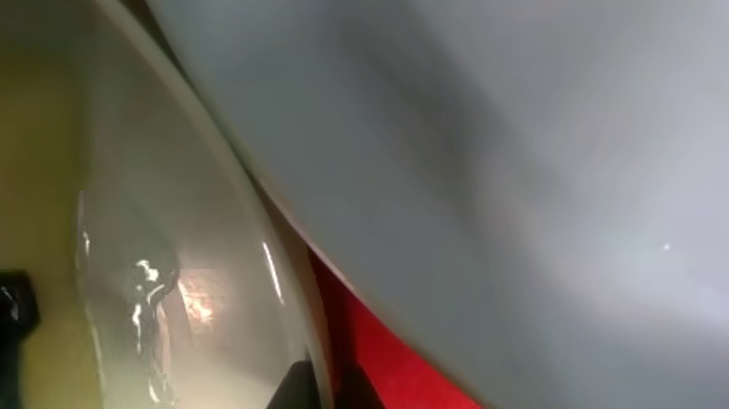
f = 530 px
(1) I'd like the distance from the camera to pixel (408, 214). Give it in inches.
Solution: 2.9 inches
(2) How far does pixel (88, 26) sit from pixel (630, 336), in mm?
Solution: 86 millimetres
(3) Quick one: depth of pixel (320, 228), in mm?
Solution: 75 millimetres
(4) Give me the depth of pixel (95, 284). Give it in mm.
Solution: 98 millimetres
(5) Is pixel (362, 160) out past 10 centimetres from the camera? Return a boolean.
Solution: False
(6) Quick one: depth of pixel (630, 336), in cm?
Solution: 7.1 centimetres
